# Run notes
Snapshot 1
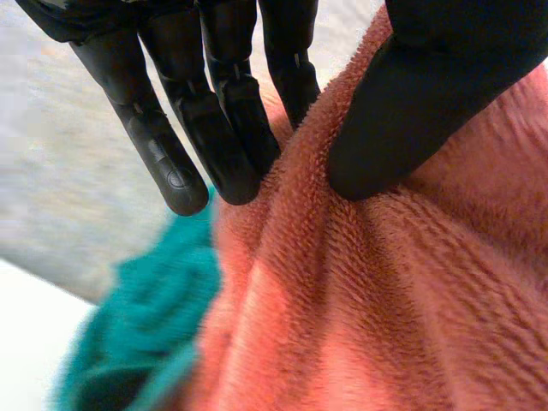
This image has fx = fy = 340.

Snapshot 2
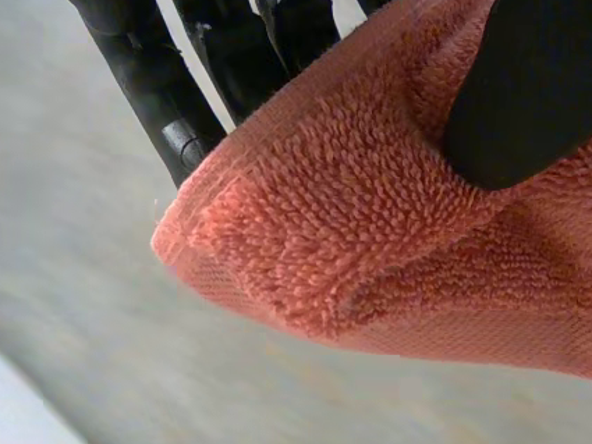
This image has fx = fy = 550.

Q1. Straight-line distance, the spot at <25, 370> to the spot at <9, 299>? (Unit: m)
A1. approximately 0.09 m

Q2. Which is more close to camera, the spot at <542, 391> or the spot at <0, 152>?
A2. the spot at <542, 391>

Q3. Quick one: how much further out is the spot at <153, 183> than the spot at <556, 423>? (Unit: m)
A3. approximately 0.19 m

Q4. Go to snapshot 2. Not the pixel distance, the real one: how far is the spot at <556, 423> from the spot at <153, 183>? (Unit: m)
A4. approximately 0.52 m

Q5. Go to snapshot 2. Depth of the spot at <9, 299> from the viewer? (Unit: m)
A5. approximately 0.73 m

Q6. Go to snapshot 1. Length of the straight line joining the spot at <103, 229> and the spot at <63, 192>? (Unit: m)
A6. approximately 0.07 m

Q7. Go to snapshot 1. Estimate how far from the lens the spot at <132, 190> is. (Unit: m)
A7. approximately 0.45 m

